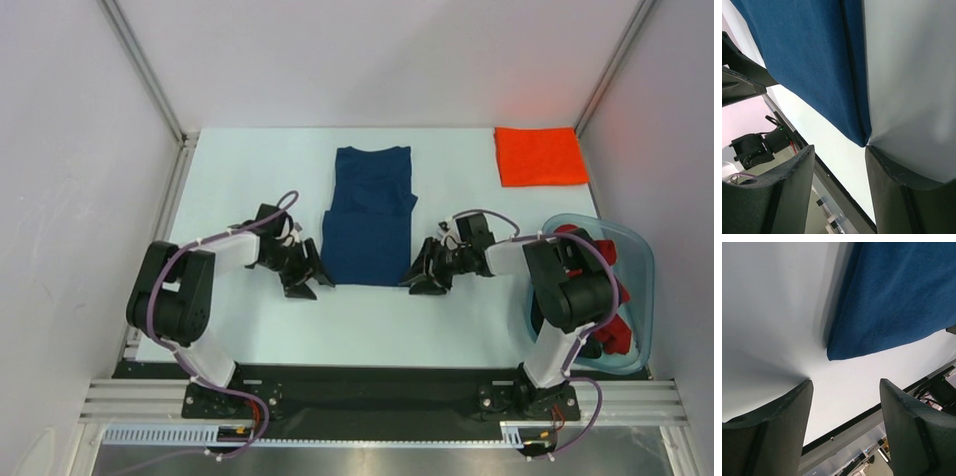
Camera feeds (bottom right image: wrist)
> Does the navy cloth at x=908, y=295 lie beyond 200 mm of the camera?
No
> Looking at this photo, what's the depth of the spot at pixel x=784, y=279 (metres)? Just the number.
0.081
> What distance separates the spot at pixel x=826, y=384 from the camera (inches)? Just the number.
6.7
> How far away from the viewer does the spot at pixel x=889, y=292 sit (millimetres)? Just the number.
116
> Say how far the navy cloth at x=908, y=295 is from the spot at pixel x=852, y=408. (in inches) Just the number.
7.3
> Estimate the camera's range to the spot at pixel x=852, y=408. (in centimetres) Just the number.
27.3
